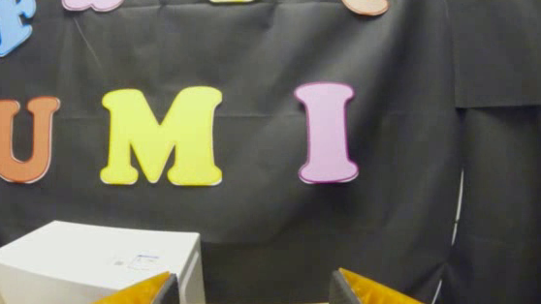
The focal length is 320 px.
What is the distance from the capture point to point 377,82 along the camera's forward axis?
818 millimetres

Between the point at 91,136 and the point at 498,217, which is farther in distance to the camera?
the point at 91,136

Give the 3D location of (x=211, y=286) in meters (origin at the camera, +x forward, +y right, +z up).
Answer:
(0.843, -0.170, -0.459)

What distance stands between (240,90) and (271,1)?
328 mm

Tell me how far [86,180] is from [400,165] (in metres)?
0.92

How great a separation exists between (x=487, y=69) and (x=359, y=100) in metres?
0.40

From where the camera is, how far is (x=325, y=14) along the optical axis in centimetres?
82.1

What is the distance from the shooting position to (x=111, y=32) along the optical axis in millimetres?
786

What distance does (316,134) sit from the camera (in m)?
0.84

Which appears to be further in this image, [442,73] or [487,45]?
[442,73]

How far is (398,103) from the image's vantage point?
842 millimetres

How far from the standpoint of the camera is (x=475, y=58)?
713 millimetres

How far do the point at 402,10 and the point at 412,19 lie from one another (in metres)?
0.04

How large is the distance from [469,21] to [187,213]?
1050 mm

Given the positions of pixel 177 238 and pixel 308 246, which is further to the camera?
pixel 308 246

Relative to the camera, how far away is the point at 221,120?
0.84 meters

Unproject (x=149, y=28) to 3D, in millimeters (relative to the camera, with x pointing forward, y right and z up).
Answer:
(804, -349, 419)

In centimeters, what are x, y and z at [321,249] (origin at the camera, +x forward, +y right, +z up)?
(85.5, 15.2, -31.9)

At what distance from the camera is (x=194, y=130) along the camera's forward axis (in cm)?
83.5

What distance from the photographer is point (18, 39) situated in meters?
0.72

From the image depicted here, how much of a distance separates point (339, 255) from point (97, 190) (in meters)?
0.74
